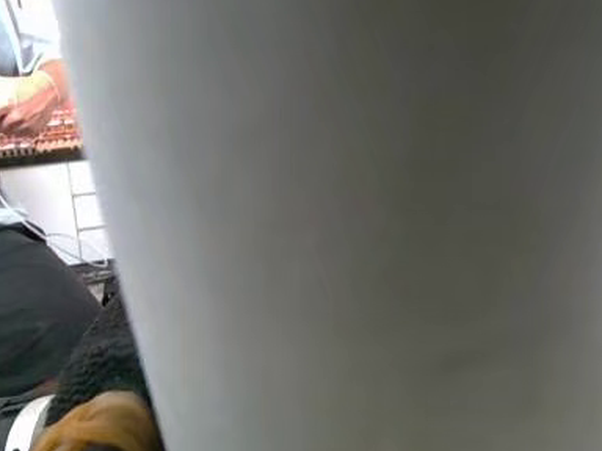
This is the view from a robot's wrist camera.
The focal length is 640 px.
1. From where this photo was taken, how far away is pixel (493,359)? I need it in mm. A rough figure will do. Number only.
52
2. From where this photo was taken, how far away is pixel (24,235)? I need it in mm. A rough figure will do. Number only.
984
3. From where this photo was taken, how far away is pixel (446,351)? I need it in mm. A rough figure will do. Number only.
52
